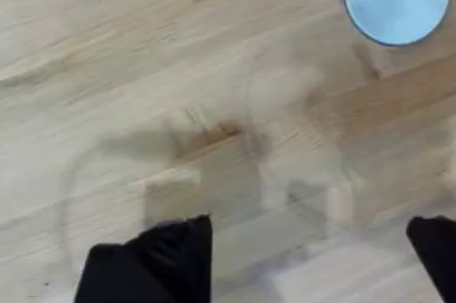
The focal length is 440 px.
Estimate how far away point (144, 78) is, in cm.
46.0
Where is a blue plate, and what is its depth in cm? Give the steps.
Location: (397, 4)
Edges: (347, 10), (447, 10)
Apparent span = 447 - 347 = 100 px
True span ~ 10.9 cm
Distance = focal length * true span / apparent span = 440 * 10.9 / 100 = 48.0 cm
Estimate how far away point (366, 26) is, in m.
0.467
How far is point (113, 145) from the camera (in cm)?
46.0
